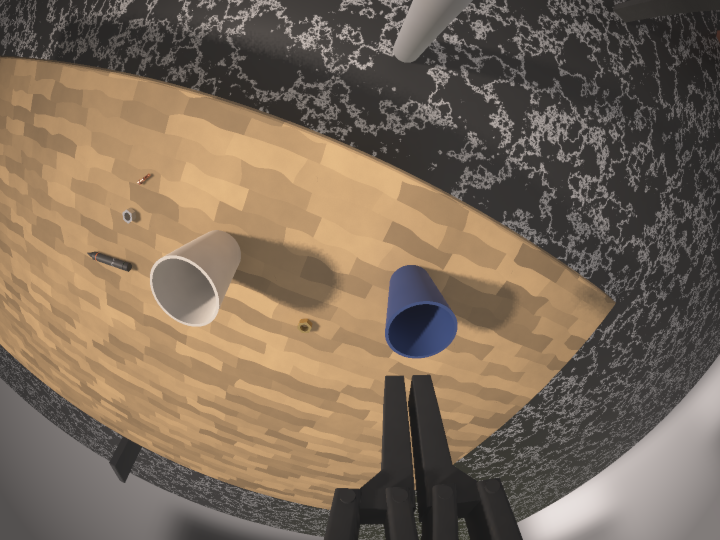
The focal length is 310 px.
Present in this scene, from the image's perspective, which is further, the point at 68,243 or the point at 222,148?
the point at 68,243

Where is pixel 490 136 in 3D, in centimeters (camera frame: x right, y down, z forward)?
(46.4, -47.5, 96.1)

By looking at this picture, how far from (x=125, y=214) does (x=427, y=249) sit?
0.365m

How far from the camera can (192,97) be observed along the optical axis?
0.814ft

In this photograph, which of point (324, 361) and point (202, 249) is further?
point (324, 361)

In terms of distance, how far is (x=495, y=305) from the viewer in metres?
0.358

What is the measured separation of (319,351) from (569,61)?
129.6 centimetres

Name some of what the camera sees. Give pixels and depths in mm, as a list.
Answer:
- marker (110,261): 324 mm
- cup (417,321): 320 mm
- nut (303,328): 373 mm

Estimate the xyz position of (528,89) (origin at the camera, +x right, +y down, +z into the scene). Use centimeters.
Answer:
(60.8, -65.1, 86.5)

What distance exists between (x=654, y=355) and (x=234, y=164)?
2787 millimetres

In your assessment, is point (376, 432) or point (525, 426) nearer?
point (376, 432)

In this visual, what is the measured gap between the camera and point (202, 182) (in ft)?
0.955

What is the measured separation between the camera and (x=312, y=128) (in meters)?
0.967

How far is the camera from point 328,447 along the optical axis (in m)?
0.515

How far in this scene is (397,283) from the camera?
1.000 feet

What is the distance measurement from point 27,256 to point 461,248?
2.404 feet

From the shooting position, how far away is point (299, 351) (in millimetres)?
396

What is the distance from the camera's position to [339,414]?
18.16 inches
